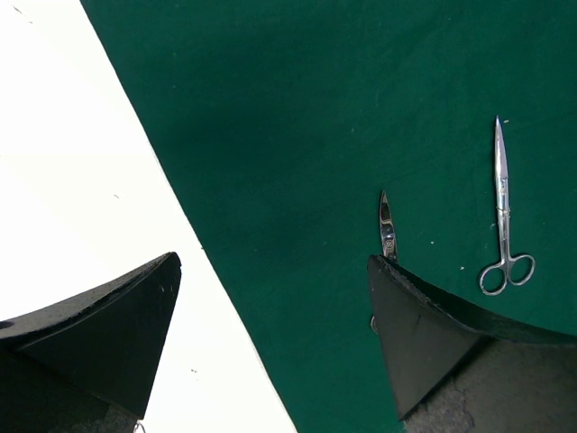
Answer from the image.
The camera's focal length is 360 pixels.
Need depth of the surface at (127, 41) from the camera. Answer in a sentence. It's roughly 8.3 in from the lens.
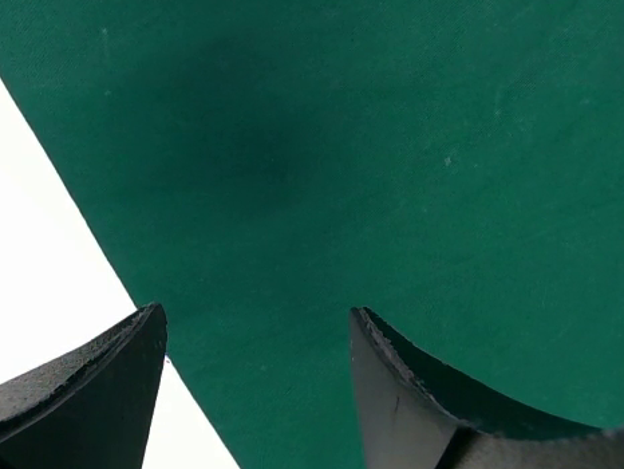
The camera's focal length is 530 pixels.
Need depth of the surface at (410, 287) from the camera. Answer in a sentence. It's roughly 8.7 in from the lens.
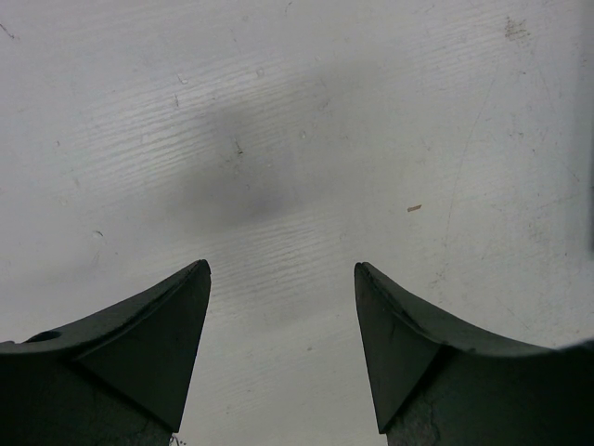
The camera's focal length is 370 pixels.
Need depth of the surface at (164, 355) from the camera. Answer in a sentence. It's roughly 3.9 in from the lens.
